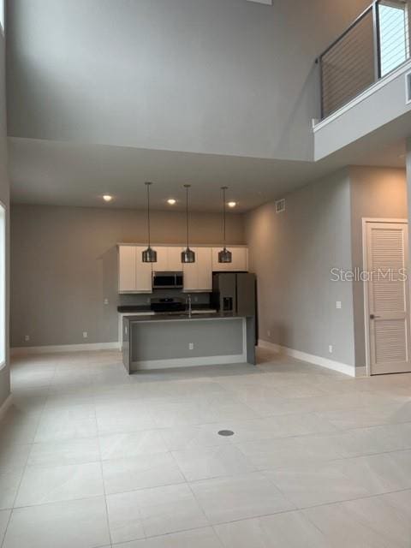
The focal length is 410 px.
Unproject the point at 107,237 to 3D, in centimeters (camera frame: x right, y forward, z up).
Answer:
(-216, 900, 80)

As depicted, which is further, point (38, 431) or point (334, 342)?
point (334, 342)

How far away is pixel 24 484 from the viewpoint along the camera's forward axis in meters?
2.87

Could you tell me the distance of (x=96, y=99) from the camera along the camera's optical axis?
16.6ft

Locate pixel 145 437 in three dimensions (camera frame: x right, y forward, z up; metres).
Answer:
(-0.55, 3.73, -1.49)

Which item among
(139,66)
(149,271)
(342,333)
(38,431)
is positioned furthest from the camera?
(149,271)

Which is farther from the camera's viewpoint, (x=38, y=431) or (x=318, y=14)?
(x=318, y=14)

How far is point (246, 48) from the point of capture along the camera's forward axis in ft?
18.5

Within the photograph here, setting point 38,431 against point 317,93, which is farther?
point 317,93

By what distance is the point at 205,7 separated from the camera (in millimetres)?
5500

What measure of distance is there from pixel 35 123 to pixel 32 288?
4.49 m

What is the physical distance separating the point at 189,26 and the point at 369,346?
5142mm

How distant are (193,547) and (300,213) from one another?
20.4ft

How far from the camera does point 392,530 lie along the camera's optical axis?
226 centimetres

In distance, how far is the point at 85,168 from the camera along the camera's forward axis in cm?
612

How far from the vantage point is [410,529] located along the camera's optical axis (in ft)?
7.43

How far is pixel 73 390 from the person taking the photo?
5.45 metres

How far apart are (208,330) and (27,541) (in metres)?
4.91

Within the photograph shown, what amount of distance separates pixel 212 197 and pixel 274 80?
286 cm

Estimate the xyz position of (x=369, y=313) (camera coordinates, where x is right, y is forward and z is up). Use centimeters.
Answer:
(245, 611, -59)

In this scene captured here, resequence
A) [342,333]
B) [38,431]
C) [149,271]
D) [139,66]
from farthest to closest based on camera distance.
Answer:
[149,271] → [342,333] → [139,66] → [38,431]

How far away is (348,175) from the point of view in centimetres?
612

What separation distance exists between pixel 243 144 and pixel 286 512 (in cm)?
448
